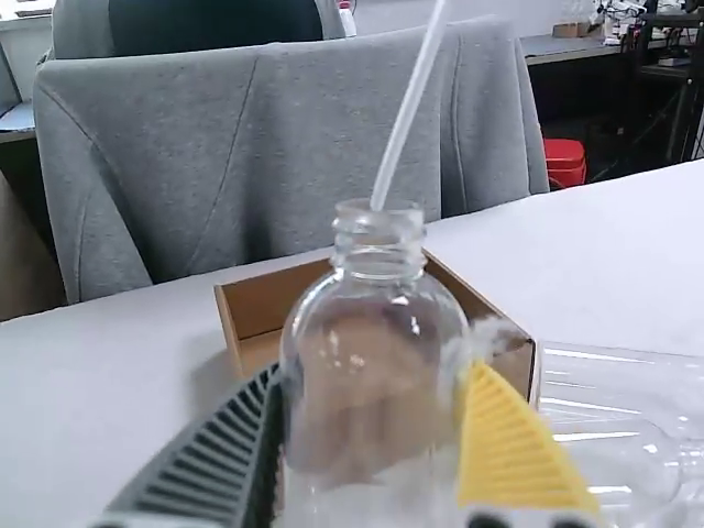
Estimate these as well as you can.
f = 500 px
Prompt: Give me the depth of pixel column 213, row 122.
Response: approx. 0.434 m

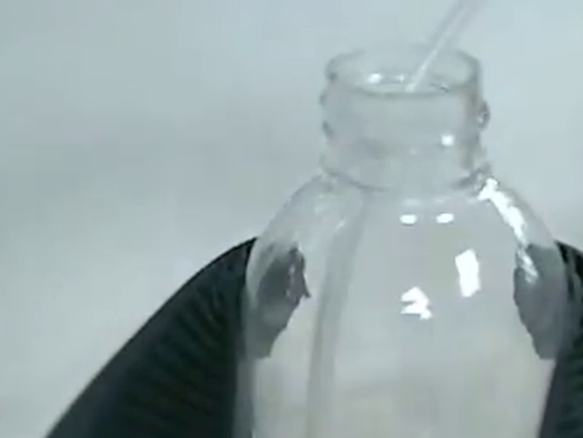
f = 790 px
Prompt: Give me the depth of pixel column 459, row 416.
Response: approx. 0.112 m

